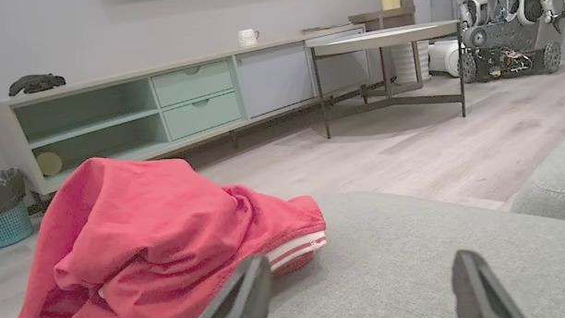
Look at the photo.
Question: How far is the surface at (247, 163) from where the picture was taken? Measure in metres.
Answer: Around 2.32 m

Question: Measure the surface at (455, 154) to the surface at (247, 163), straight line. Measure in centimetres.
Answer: Around 102 cm

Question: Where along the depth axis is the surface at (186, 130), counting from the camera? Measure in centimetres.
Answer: Around 226 cm

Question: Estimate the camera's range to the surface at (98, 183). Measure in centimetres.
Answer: Around 42 cm

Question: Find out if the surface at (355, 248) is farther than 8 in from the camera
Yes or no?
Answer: Yes

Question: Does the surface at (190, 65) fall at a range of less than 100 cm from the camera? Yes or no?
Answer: No

